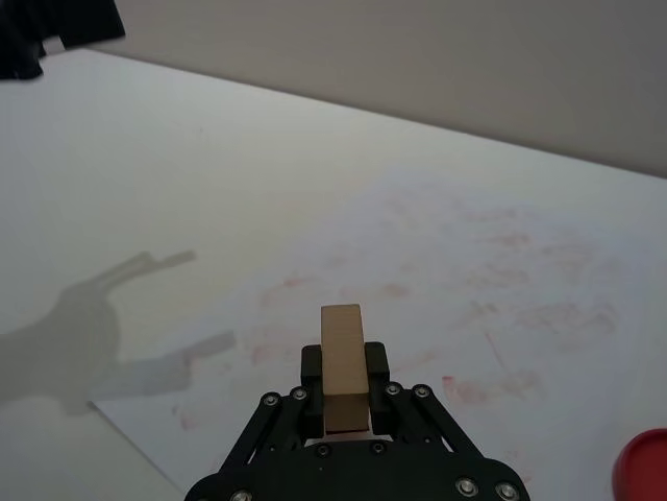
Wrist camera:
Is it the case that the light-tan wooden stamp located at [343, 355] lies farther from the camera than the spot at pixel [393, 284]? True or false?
false

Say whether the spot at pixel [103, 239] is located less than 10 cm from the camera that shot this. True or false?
false

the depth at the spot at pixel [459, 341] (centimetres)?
22.6

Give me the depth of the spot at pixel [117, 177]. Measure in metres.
0.370

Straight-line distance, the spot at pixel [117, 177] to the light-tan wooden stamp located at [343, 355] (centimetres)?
30.4

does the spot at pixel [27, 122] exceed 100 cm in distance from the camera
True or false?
false

